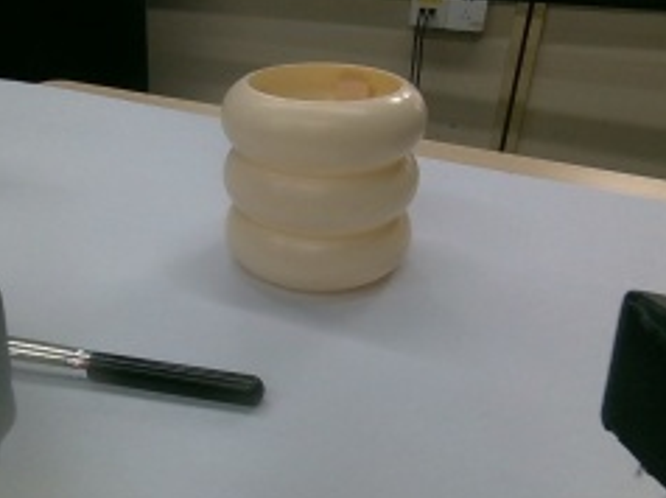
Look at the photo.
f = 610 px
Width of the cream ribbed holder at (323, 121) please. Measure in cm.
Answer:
around 10 cm
